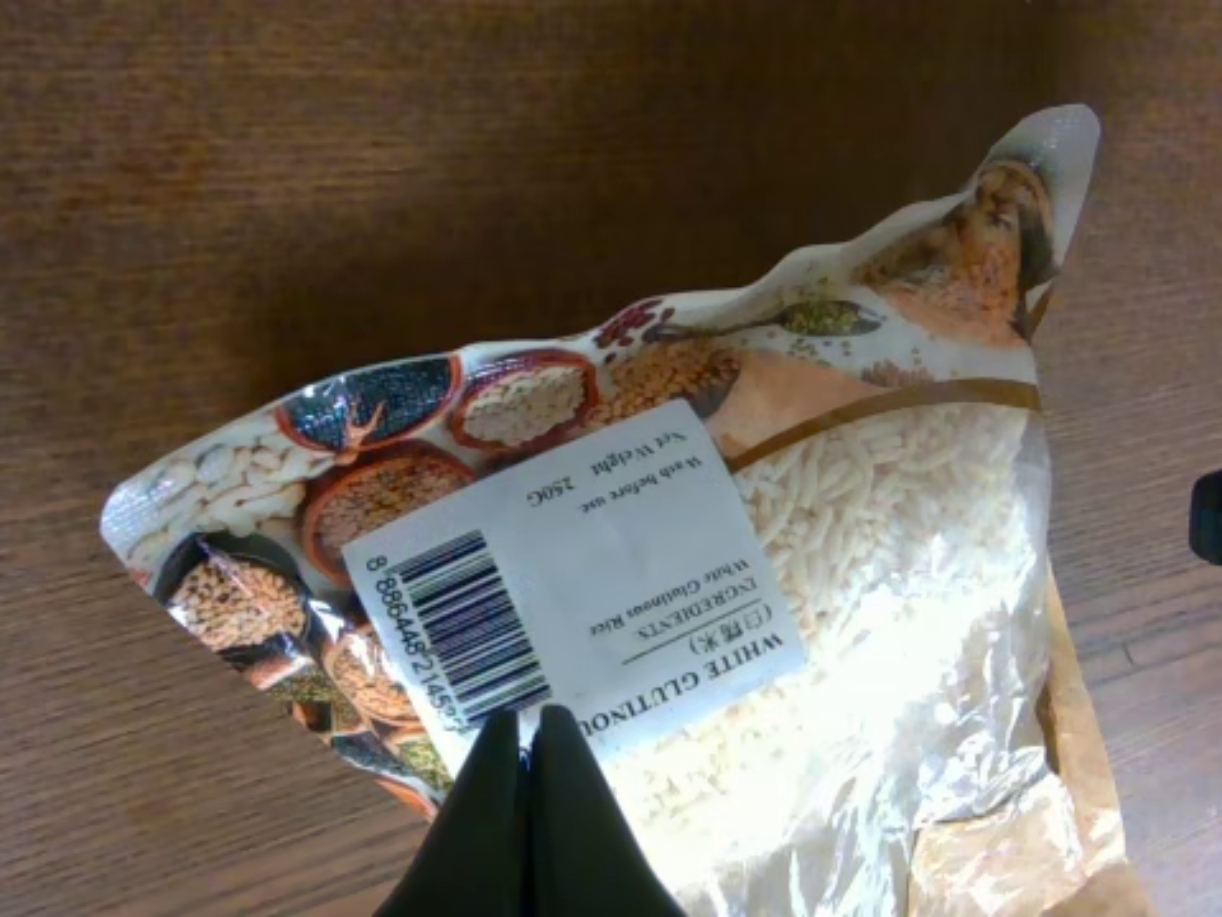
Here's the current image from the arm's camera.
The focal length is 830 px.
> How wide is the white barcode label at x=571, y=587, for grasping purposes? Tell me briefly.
Close to 4.9 centimetres.
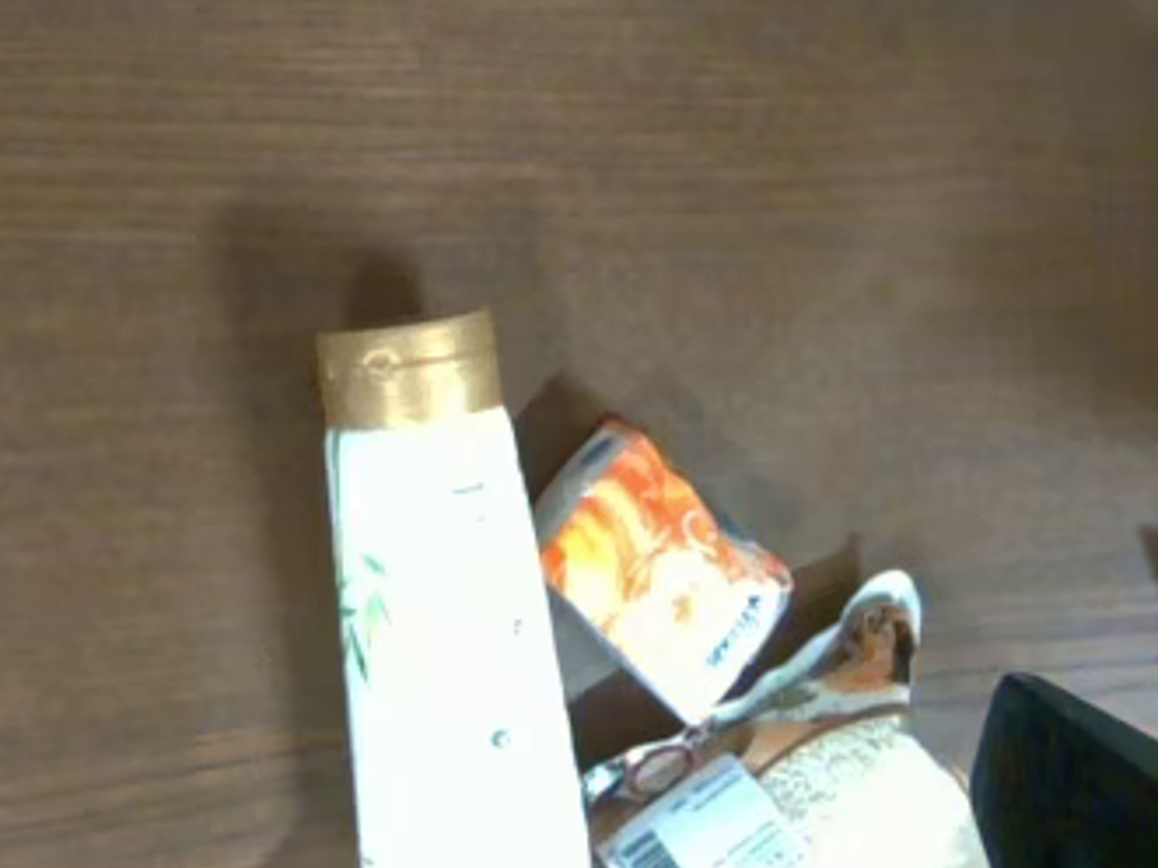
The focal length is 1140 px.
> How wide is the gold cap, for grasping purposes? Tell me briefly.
Close to 2.4 centimetres.
